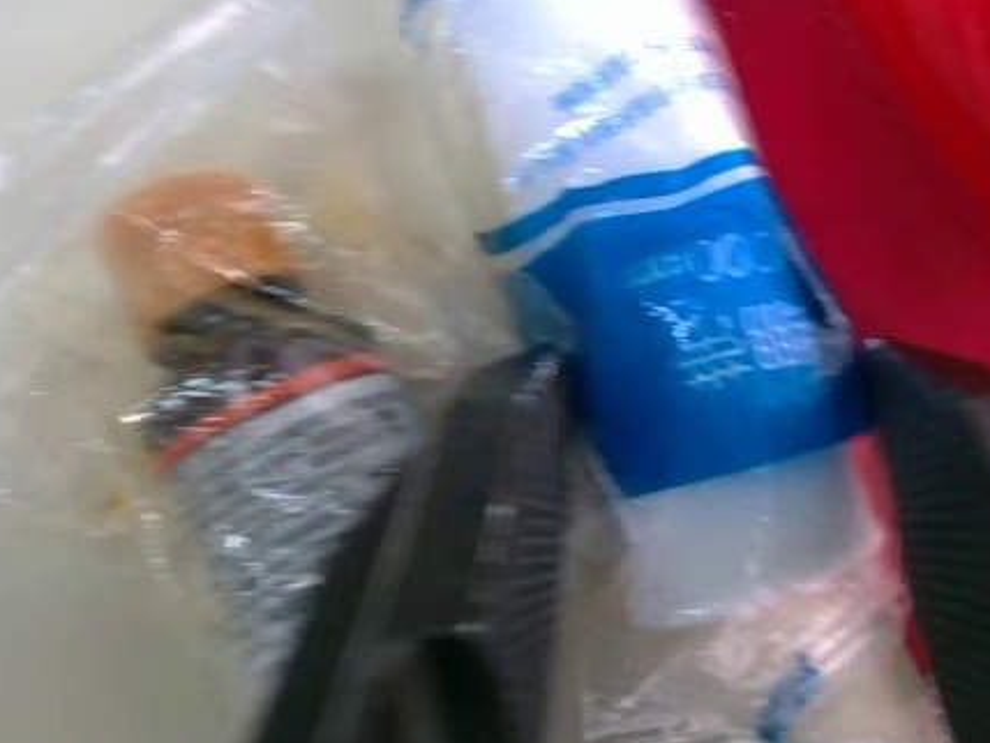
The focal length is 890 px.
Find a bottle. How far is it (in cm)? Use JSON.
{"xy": [280, 423], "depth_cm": 10.3}
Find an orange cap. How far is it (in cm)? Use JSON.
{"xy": [192, 234], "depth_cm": 10.8}
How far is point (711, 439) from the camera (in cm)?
9.0
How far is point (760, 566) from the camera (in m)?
0.09
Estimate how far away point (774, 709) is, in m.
0.09
